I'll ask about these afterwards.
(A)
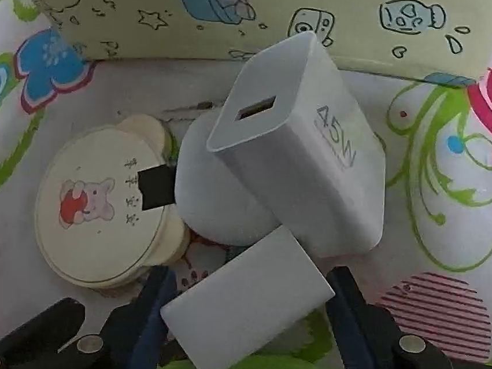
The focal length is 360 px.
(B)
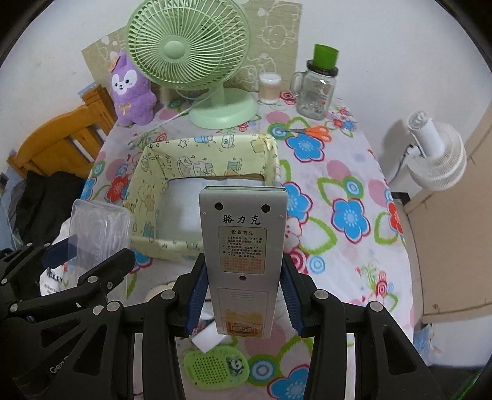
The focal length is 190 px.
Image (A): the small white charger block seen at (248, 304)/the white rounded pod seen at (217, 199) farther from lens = white rounded pod
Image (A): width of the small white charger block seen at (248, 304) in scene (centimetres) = 2.5
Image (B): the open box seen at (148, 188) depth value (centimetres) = 25.4
